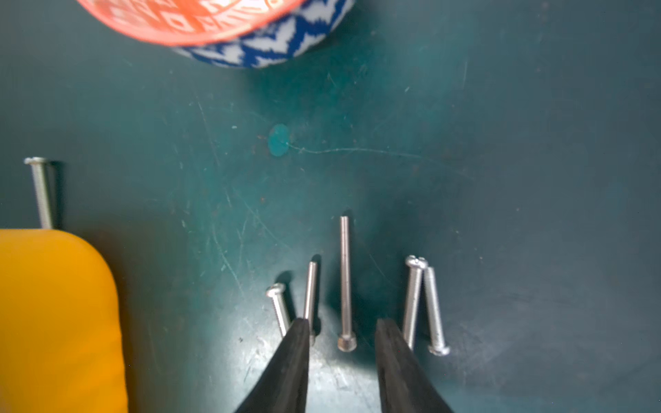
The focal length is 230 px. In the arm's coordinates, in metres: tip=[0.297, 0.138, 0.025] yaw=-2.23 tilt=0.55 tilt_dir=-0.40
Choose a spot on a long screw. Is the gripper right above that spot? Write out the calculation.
Long screw: pixel (343, 283)
Spot straight below the gripper: (341, 320)
Gap right in the picture ≈ 0.001 m
Gap up in the picture ≈ 0.016 m
Picture right, in the arm's axes = (cos(yaw), sin(yaw)) = (cos(-2.23), sin(-2.23)) = (-0.612, -0.790)
Picture up, in the arm's axes = (-sin(yaw), cos(yaw)) = (0.790, -0.612)
Move = gap right × picture right + gap up × picture up = 0.001 × (-0.612, -0.790) + 0.016 × (0.790, -0.612) = (0.012, -0.011) m
Goal = tip + move = (0.297, 0.138) + (0.012, -0.011) = (0.309, 0.127) m
Distance to move = √(0.012² + (-0.011)²) = 0.016 m
Lined up (within 0.02 m)? 0.016 < 0.02, so yes
